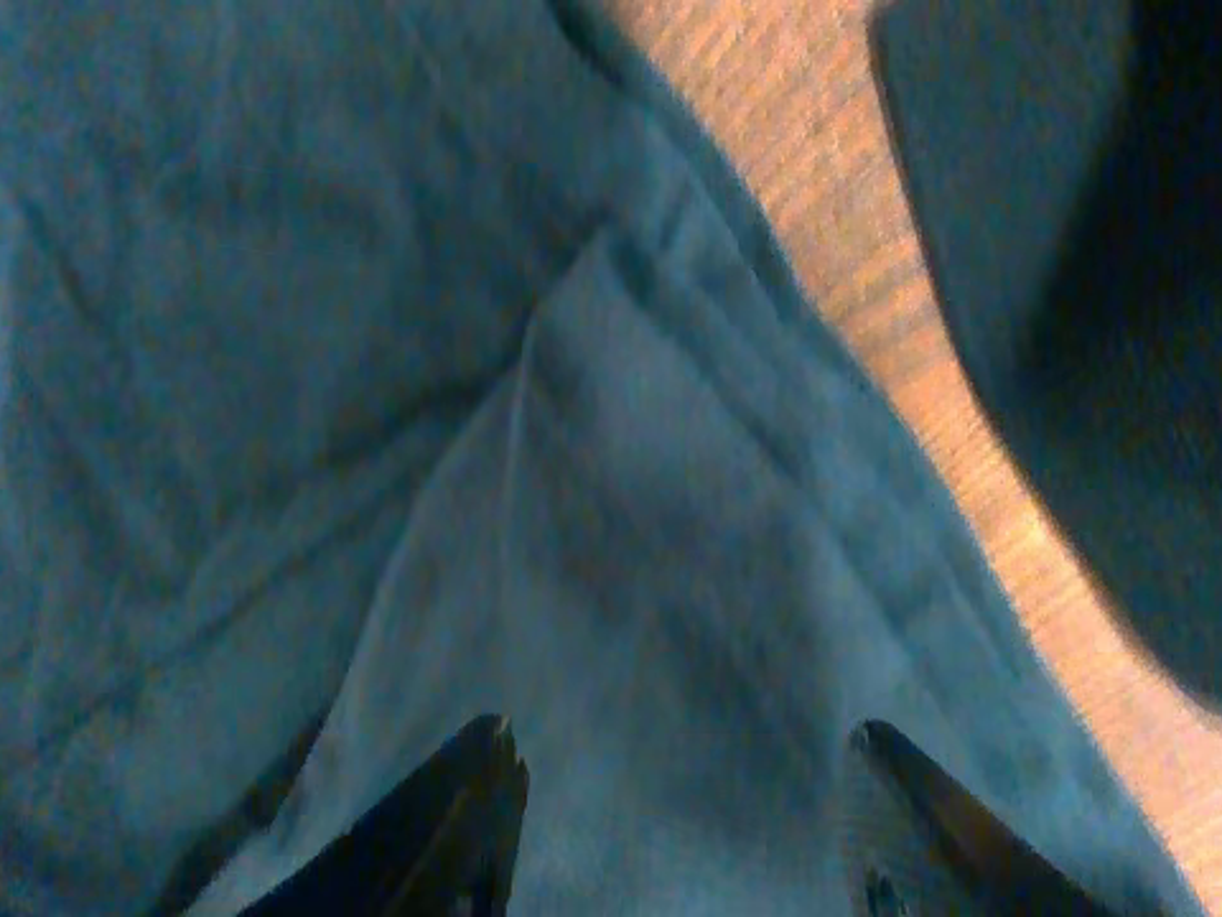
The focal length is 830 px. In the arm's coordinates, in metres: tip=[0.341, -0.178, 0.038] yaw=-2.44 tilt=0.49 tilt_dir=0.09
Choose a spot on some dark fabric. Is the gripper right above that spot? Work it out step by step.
Dark fabric: at (1202, 166)
Going straight down, the gripper lands at: (790, 628)
Gap right in the picture ≈ 0.050 m
Gap up in the picture ≈ 0.067 m
Picture right, in the arm's axes = (cos(yaw), sin(yaw)) = (cos(-2.44), sin(-2.44)) = (-0.764, -0.645)
Picture up, in the arm's axes = (-sin(yaw), cos(yaw)) = (0.645, -0.764)
Move = gap right × picture right + gap up × picture up = 0.050 × (-0.764, -0.645) + 0.067 × (0.645, -0.764) = (0.005, -0.083) m
Goal = tip + move = (0.341, -0.178) + (0.005, -0.083) = (0.346, -0.261) m
Length of the move = √(0.005² + (-0.083)²) = 0.083 m
Lined up (within 0.02 m)? 0.083 ≥ 0.02, so no
